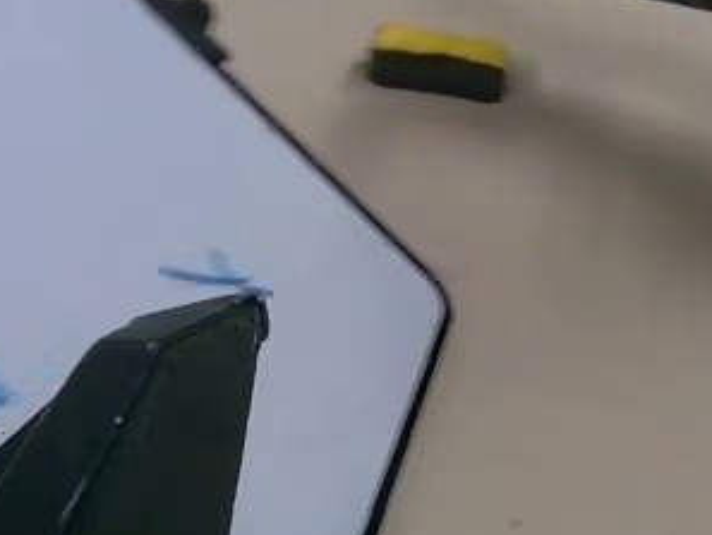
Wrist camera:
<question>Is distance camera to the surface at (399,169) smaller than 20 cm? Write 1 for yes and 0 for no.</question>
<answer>0</answer>
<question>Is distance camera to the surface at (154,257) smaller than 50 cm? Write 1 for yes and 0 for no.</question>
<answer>1</answer>
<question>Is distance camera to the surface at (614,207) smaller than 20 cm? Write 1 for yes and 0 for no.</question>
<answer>0</answer>
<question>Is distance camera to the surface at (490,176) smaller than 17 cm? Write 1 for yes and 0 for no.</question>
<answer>0</answer>
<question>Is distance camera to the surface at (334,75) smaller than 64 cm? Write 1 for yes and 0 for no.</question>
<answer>1</answer>
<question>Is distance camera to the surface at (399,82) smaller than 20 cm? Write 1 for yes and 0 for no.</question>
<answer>0</answer>
